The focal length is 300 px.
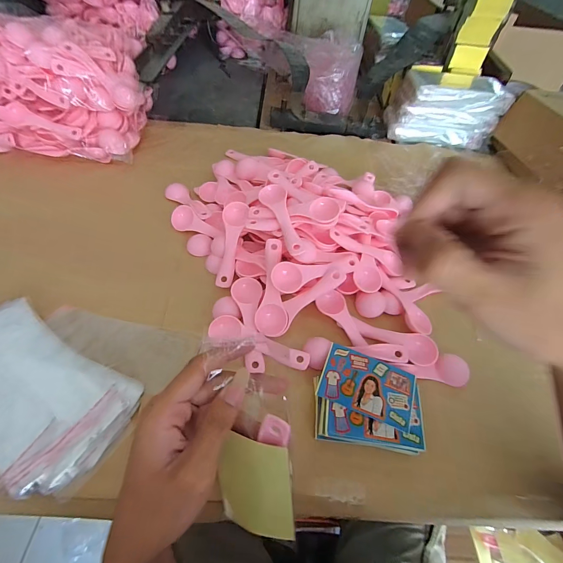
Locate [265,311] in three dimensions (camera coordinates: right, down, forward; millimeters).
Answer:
(-18, 33, 332)

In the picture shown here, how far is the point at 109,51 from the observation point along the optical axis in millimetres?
472

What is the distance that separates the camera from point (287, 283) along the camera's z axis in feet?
1.09

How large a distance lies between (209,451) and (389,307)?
259mm

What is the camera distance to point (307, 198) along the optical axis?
0.37 metres

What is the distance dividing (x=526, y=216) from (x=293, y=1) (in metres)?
0.81

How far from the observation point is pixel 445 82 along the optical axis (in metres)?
0.62

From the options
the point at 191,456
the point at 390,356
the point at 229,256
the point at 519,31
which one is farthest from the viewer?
the point at 519,31

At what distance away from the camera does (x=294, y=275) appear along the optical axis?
0.34 m

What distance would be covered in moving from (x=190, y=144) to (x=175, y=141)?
0.097ft

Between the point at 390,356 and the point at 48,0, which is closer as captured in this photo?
the point at 390,356

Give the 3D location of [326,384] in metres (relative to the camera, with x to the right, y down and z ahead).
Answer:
(0.045, 0.103, 0.296)

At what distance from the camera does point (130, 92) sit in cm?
45.9

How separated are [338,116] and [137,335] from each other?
1.892 feet

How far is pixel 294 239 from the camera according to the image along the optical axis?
347mm

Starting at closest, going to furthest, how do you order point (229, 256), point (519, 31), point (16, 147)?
point (229, 256), point (16, 147), point (519, 31)

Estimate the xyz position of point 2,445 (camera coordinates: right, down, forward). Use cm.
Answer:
(-23.5, 13.9, 25.0)

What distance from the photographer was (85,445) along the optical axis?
0.851ft

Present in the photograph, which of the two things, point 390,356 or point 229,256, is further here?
point 229,256

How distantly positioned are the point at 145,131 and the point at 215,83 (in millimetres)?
282

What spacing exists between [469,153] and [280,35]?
51.9 cm

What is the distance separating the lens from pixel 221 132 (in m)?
0.58

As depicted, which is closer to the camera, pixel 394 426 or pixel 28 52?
pixel 394 426
